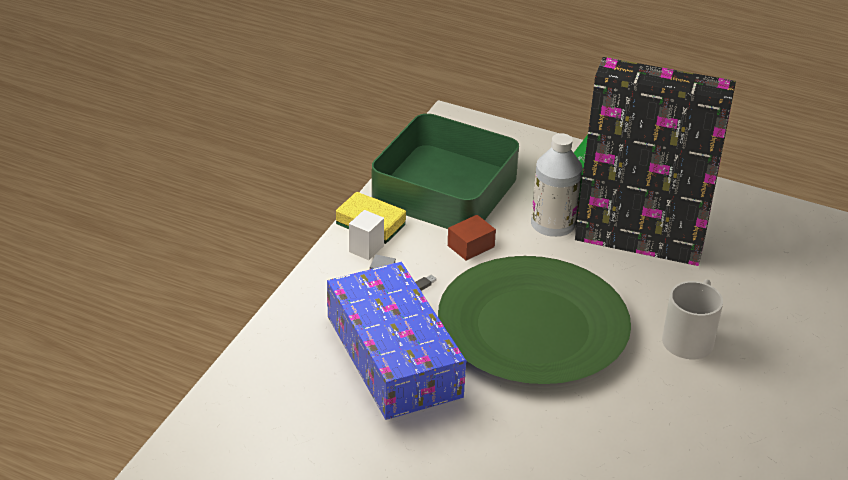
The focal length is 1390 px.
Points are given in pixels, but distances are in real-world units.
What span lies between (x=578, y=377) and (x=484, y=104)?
2000mm

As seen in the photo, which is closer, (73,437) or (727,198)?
(727,198)

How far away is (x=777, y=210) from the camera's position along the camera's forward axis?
7.134ft

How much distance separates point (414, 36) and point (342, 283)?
7.328 feet

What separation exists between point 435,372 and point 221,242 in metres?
1.567

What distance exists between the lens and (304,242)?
3.265 metres

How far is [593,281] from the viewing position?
1996 millimetres

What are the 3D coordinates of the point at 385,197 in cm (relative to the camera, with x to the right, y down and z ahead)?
(-5.9, -6.5, 213.3)

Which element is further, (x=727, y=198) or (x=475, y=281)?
(x=727, y=198)

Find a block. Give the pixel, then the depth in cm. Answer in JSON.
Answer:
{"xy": [366, 235], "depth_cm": 202.0}

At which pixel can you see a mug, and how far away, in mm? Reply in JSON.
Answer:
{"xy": [692, 319], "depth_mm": 1856}

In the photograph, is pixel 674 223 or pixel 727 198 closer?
pixel 674 223

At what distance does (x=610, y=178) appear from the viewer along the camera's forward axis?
201.2 cm

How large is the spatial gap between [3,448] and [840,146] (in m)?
2.227

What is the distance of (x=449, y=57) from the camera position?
3.946 metres

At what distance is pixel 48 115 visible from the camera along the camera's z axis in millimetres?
3652

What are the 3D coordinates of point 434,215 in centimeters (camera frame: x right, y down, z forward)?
(1.6, -3.7, 210.8)

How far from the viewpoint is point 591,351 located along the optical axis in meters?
1.893

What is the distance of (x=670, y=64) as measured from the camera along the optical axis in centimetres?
395.3
